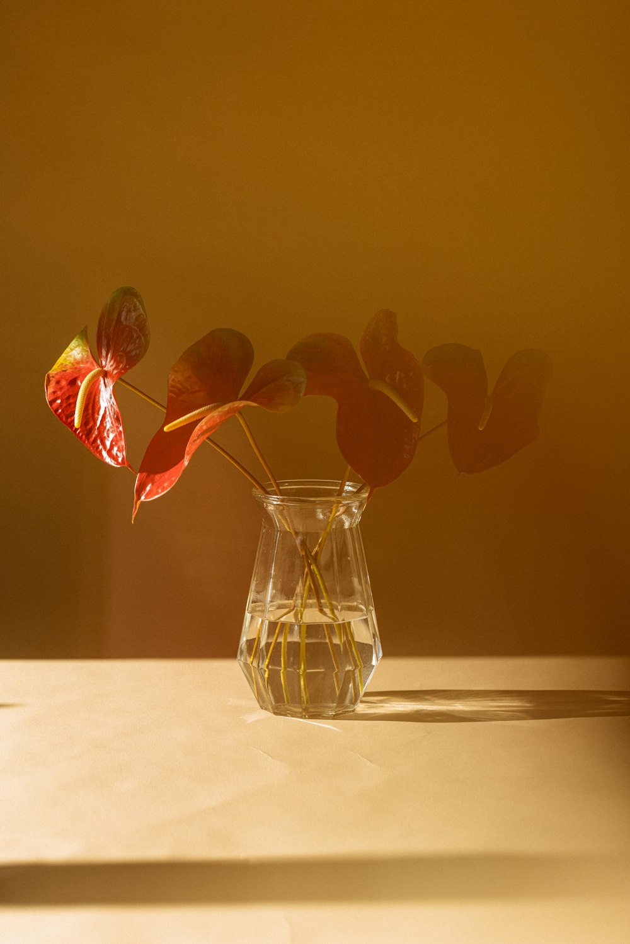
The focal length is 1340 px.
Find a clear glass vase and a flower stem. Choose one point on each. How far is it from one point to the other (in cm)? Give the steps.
Clear glass vase: at (310, 602), depth ≈ 100.1 cm
Flower stem: at (208, 441), depth ≈ 98.5 cm
Difference in the image plane ≈ 14.2 cm
Depth difference = 100.1 - 98.5 = 1.6 cm
Straight-line distance = √(difference in the image plane² + depth difference²) = √(14.2² + 1.6²) = 14.3 cm
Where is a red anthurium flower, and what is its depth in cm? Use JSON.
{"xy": [211, 402], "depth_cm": 94.8}
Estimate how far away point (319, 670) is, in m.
0.991
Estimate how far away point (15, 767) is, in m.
0.924
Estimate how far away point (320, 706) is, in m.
1.002
